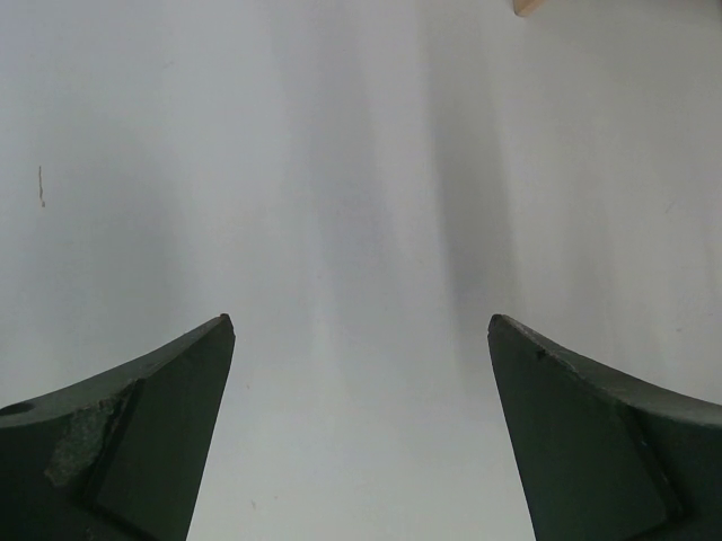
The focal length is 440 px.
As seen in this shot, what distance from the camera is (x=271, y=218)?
318 mm

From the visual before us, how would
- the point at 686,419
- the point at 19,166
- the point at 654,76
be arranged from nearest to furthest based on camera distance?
the point at 686,419 < the point at 19,166 < the point at 654,76

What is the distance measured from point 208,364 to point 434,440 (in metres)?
0.269

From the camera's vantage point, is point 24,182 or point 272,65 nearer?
point 24,182

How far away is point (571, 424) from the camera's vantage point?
0.297ft

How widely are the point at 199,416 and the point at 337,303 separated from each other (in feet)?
0.702

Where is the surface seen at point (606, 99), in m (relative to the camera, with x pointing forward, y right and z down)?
(0.480, 0.265, -0.192)

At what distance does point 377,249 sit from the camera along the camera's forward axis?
34.9 centimetres

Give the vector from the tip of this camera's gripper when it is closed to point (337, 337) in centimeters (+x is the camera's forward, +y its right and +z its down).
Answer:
(17.9, -1.8, 3.0)

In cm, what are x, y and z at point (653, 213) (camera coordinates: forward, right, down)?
(49.1, 32.5, -6.8)

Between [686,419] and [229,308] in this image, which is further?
[229,308]

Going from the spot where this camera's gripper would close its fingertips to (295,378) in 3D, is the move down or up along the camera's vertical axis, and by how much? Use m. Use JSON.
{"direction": "down", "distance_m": 0.056}

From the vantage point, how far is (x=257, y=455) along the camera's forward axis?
297mm

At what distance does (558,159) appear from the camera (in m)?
0.441

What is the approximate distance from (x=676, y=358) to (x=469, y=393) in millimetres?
280

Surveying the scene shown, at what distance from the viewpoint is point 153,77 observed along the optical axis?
29.7 centimetres

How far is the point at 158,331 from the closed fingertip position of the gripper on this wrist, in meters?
0.186

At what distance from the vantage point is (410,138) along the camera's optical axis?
1.225 ft

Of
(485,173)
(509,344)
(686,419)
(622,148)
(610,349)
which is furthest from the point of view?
(622,148)

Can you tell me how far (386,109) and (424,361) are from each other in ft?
0.689

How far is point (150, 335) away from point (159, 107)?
0.501 feet

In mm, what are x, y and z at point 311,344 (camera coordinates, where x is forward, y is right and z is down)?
(320, -38, 51)

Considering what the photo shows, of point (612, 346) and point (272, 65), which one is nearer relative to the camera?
point (272, 65)

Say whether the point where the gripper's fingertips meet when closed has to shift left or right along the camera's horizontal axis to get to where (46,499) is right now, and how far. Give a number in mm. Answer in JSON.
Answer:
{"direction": "left", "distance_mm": 45}

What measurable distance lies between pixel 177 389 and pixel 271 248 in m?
0.216

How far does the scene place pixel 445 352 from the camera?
36.4 centimetres

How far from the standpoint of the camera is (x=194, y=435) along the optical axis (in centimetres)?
11.6
